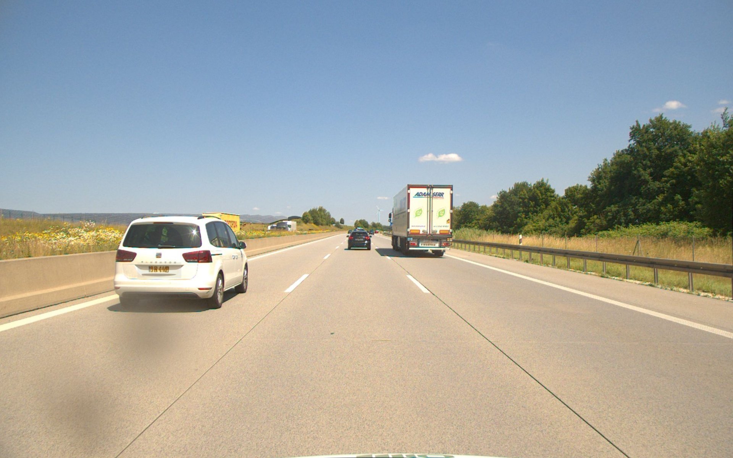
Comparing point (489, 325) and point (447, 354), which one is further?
point (489, 325)

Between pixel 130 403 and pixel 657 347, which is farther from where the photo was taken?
pixel 657 347

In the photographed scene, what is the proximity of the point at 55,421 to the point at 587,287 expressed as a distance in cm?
1473

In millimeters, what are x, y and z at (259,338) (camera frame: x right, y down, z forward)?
(-1564, 1489, 8503)

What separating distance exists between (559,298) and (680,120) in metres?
59.2

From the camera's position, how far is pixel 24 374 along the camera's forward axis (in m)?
6.36

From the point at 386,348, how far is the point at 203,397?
285cm

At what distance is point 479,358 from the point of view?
733 cm

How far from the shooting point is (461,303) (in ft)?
42.3

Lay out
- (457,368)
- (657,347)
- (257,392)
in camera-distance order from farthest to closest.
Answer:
(657,347) → (457,368) → (257,392)

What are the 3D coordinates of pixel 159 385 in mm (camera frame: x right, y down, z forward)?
(-2046, 1464, 5907)

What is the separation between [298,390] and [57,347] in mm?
3814

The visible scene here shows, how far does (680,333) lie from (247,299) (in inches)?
325

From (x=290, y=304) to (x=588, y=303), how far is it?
20.6ft

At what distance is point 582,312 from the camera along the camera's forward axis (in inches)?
463

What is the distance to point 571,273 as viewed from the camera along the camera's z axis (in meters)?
22.5

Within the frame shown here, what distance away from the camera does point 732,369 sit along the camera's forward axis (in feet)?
23.0

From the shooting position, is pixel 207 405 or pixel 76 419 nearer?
pixel 76 419

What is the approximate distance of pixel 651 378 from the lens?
6.48m

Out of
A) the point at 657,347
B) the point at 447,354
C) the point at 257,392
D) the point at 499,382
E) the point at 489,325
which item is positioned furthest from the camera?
the point at 489,325

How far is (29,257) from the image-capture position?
1179 centimetres

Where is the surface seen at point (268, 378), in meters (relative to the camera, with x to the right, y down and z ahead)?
(-1.06, 1.49, 6.34)

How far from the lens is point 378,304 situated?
1252 centimetres
